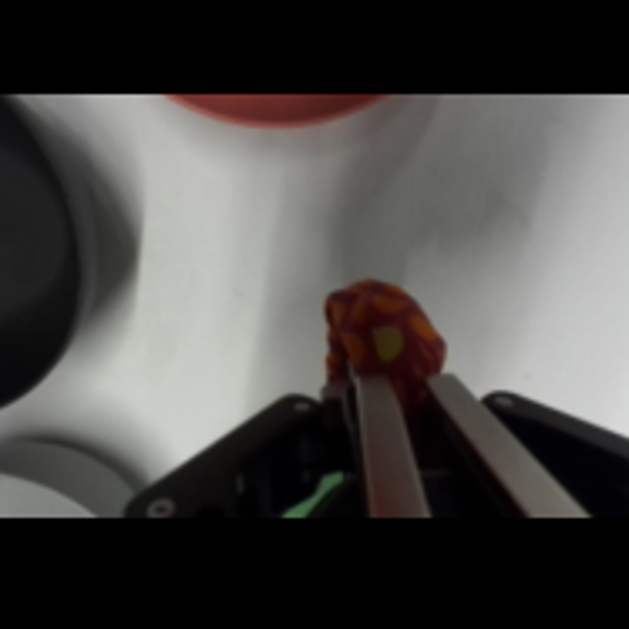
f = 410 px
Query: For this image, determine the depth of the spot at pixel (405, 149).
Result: 215 millimeters
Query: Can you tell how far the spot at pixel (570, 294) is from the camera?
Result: 238 millimeters
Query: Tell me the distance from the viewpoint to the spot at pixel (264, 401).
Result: 252 millimeters
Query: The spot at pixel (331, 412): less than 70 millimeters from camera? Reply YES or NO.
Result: NO
